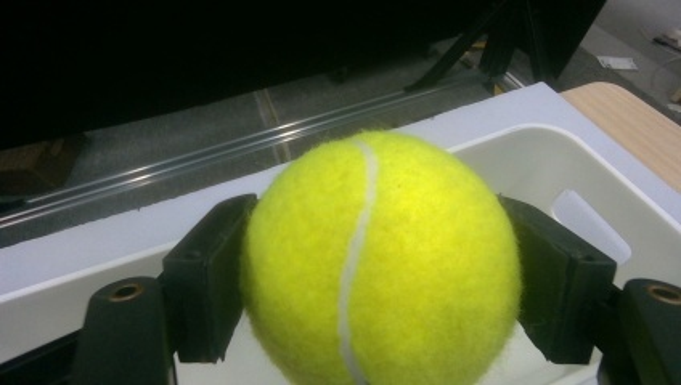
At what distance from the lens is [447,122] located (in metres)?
0.30

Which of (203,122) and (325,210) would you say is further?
(203,122)

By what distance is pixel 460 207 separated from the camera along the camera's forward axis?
0.07 metres

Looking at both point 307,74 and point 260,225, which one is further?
point 307,74

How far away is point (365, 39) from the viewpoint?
1174 millimetres

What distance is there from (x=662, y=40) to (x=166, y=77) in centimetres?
201.5

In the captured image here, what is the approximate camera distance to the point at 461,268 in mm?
66

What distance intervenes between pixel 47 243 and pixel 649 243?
339 millimetres

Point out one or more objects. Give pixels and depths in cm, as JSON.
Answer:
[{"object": "yellow tennis ball", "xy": [402, 217], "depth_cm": 6.6}, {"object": "white bin", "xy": [554, 161], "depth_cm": 17.1}]

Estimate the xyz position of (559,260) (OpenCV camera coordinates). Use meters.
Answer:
(0.044, 0.014, 0.069)

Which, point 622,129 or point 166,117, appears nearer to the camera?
point 622,129

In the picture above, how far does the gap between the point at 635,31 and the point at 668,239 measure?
2042 millimetres

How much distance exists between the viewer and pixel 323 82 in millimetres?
1388

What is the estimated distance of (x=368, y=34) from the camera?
45.79 inches

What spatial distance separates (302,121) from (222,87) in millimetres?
287

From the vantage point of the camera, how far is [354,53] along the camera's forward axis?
1.21 meters

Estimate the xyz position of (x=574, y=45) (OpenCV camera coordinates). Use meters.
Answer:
(0.730, -0.457, 1.079)

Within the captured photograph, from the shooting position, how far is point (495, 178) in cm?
18.4
